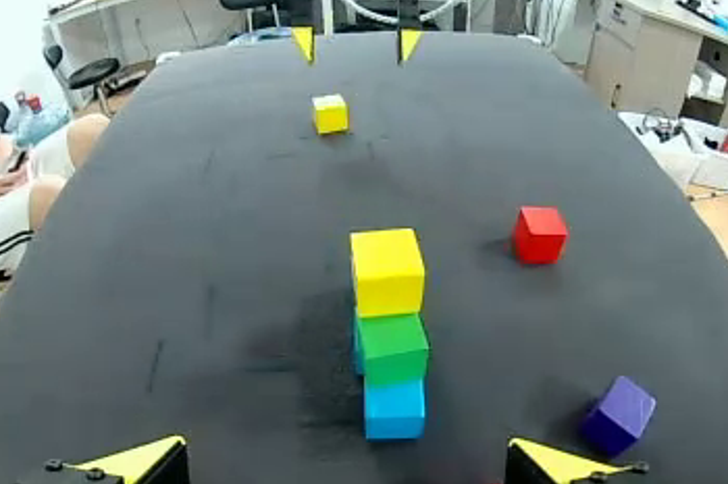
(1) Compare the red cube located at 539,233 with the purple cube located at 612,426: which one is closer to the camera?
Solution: purple cube
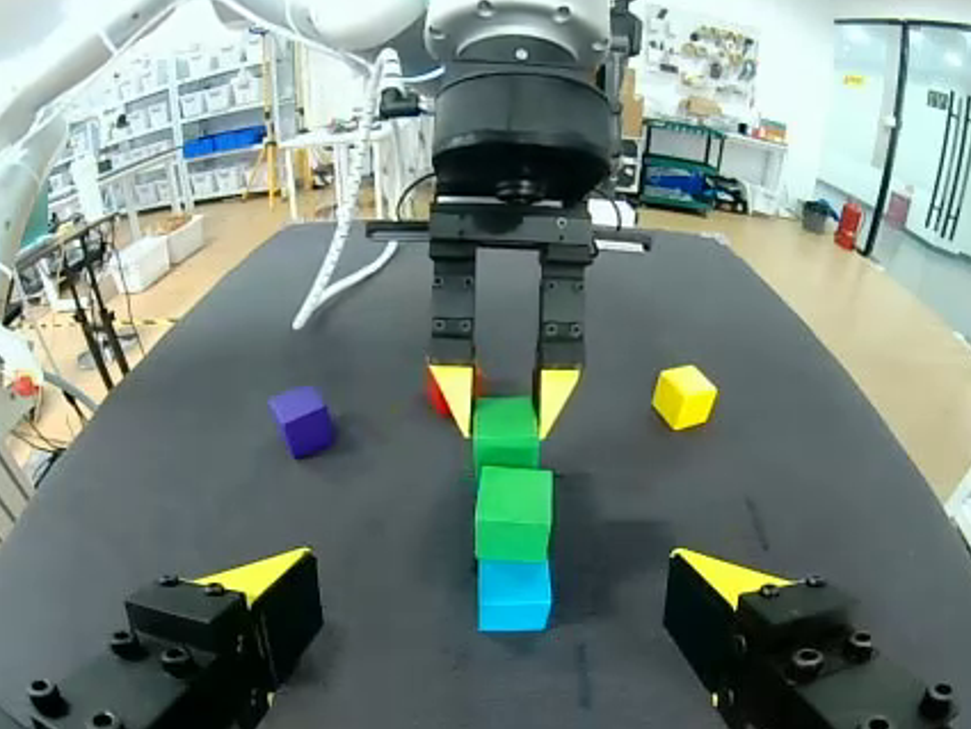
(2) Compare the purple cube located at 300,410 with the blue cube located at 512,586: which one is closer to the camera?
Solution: blue cube
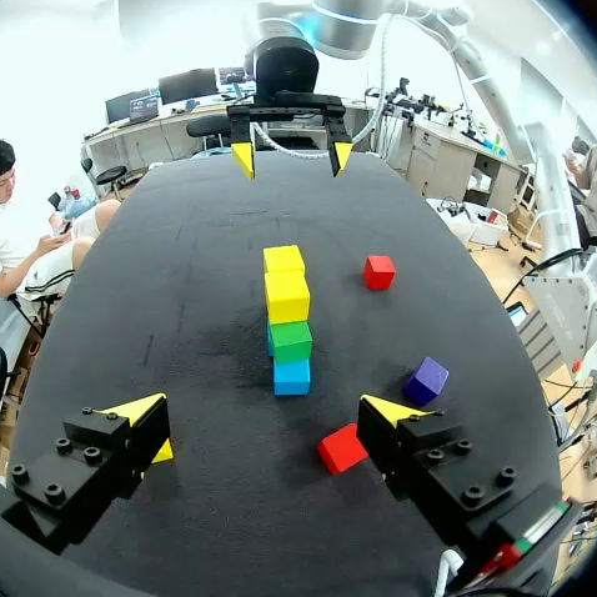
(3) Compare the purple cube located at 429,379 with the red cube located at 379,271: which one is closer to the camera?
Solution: purple cube
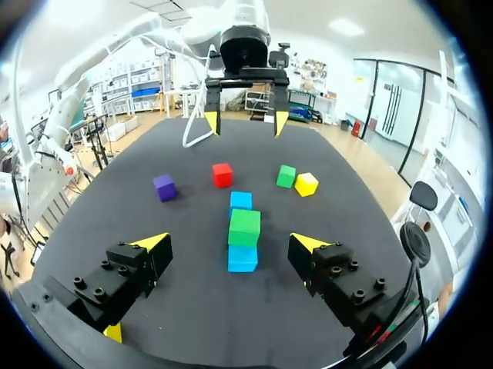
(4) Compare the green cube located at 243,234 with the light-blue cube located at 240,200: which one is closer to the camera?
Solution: green cube
